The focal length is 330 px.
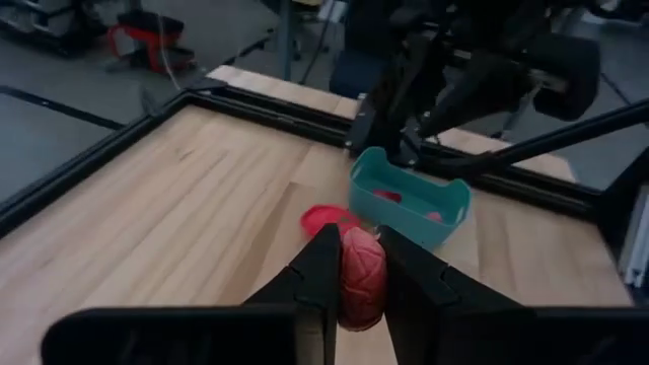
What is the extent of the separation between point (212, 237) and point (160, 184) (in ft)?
0.407

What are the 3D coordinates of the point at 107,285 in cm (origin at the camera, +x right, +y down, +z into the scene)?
(-22.5, 10.2, 33.4)

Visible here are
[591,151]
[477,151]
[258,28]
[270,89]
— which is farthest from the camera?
[258,28]

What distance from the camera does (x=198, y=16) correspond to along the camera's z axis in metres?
3.522

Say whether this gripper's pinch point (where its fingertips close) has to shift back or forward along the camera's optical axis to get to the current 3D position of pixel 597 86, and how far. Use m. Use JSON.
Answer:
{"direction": "forward", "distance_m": 0.113}

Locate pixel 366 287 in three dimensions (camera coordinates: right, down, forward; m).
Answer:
(0.010, 0.026, 0.085)

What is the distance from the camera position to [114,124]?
6.416ft

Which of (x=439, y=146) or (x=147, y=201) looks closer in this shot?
(x=147, y=201)

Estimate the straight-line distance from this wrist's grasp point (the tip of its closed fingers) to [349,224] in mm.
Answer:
295

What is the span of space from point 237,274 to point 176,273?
0.065m

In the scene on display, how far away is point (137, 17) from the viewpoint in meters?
2.397

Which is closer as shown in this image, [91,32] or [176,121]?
[176,121]

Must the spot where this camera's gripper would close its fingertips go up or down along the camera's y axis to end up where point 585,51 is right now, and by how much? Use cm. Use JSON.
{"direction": "up", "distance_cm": 10.5}

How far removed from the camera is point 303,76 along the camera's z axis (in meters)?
2.839

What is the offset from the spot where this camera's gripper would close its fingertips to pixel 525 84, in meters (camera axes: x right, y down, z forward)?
(0.139, -0.095, 0.135)

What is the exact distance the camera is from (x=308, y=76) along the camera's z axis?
9.435 feet

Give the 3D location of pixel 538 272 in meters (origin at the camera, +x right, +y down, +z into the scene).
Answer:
(0.281, 0.115, 0.431)

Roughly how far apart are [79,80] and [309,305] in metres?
2.910

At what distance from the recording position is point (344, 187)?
0.500 meters

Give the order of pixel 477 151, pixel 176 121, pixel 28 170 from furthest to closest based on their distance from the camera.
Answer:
pixel 28 170 → pixel 477 151 → pixel 176 121

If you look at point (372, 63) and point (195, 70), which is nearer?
point (372, 63)

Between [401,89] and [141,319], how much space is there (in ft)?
0.953

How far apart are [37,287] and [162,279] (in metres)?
0.115

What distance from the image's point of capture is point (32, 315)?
30.3cm

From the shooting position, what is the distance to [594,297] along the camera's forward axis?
0.413m

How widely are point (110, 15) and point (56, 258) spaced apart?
11.013 feet

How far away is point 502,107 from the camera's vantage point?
0.270 m
